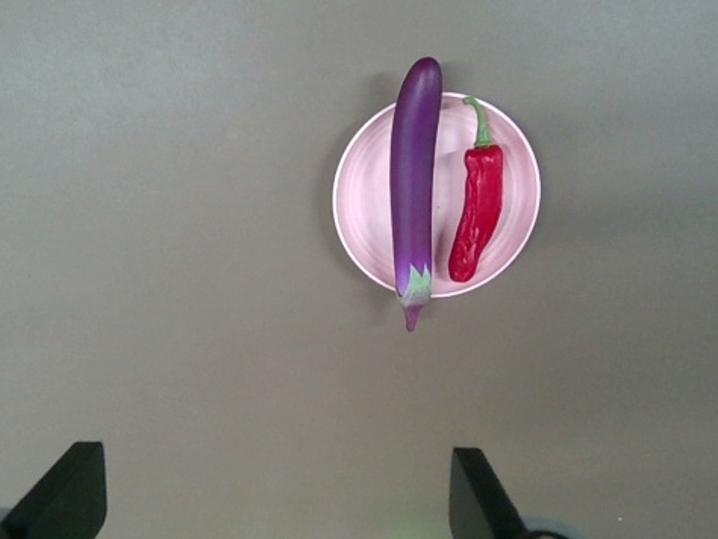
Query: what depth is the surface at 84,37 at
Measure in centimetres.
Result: It's 53.0 centimetres away.
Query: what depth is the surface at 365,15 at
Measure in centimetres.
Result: It's 54.1 centimetres away.
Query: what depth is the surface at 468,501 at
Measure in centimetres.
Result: It's 13.4 centimetres away.
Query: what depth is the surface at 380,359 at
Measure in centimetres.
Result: It's 63.8 centimetres away.
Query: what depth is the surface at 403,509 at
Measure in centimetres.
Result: It's 68.8 centimetres away.
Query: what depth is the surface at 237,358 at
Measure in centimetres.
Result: It's 62.9 centimetres away.
